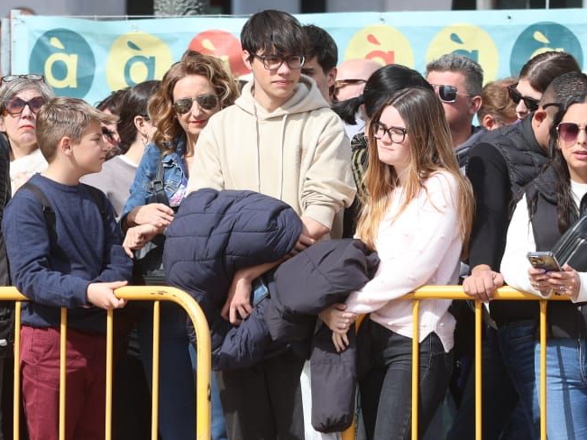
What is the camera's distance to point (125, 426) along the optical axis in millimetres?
15875

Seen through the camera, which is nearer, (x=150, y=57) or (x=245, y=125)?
(x=245, y=125)

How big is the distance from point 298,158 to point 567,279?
1.36 meters

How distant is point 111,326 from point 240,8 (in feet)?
68.8

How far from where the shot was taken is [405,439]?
48.8ft

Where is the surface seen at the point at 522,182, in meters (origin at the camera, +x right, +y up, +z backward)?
(0.87, 0.14, -15.61)

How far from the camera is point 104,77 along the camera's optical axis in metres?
21.7

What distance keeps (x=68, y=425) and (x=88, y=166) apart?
97 centimetres

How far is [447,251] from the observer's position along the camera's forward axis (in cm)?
1482

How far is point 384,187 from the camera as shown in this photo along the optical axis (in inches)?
593

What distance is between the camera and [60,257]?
15.2 metres

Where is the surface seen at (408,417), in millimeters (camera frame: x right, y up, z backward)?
(416, -720, -14857)

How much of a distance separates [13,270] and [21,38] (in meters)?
6.72

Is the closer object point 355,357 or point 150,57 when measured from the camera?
point 355,357

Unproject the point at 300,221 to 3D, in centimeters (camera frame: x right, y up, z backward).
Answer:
(3, 0, -1485)

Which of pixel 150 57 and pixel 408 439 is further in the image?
pixel 150 57

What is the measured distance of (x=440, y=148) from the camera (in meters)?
14.9

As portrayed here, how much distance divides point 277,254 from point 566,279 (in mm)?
1105

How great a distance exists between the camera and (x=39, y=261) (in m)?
14.9

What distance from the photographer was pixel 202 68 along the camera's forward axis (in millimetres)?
16258

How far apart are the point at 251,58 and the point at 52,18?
20.8 feet
